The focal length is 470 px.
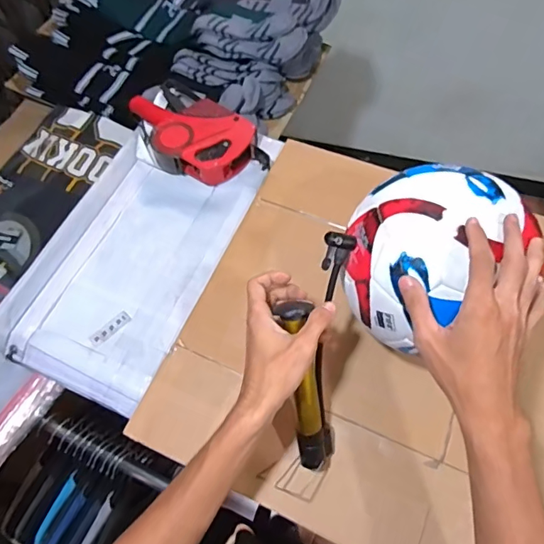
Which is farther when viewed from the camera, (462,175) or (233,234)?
(233,234)

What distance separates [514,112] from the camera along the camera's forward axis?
1.64 m

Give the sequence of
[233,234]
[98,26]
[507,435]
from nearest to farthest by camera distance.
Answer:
[507,435]
[233,234]
[98,26]

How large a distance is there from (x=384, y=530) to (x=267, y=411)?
216mm

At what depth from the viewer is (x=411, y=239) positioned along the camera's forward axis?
460mm

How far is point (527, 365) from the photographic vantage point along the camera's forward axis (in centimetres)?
60.1

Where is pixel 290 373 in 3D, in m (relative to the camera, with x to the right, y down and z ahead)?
(0.018, 0.098, 0.459)

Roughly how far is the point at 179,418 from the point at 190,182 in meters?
0.37

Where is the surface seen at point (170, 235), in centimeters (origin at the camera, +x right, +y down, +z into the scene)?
(-15.6, -5.5, 72.8)

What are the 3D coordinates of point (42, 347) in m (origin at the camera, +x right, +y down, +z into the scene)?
(-0.312, 0.102, 0.644)

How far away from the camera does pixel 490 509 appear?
37.5cm

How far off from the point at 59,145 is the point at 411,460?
2.687 ft

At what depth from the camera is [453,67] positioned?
1.61 meters

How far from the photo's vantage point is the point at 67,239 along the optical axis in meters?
0.72

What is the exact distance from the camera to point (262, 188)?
0.73 meters

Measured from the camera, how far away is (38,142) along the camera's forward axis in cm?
93.3

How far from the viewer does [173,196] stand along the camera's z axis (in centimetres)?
75.8

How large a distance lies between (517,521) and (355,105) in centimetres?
162.4

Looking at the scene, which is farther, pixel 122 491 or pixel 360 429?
pixel 122 491

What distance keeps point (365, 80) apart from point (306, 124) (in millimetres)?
264

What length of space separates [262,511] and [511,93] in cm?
155.2

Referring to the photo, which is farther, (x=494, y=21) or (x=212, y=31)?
(x=494, y=21)

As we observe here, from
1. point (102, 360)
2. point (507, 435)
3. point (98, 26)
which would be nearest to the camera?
point (507, 435)
